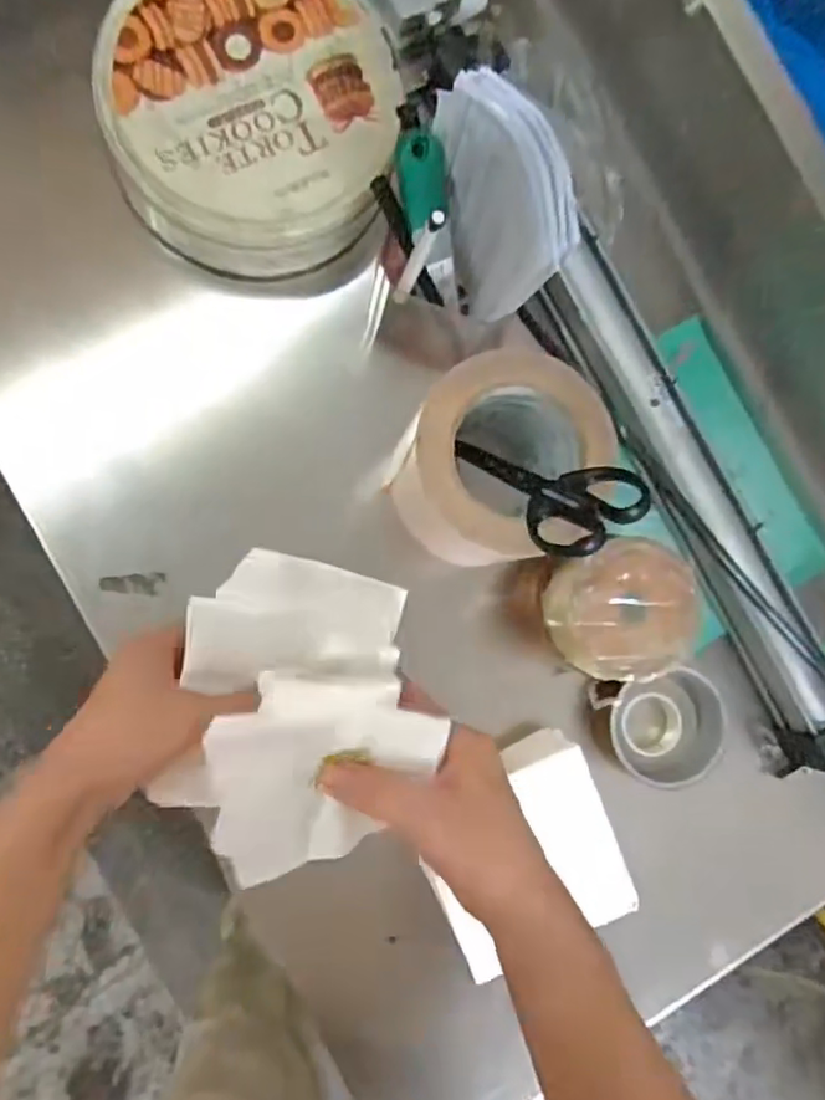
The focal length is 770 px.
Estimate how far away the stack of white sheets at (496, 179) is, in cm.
44.9
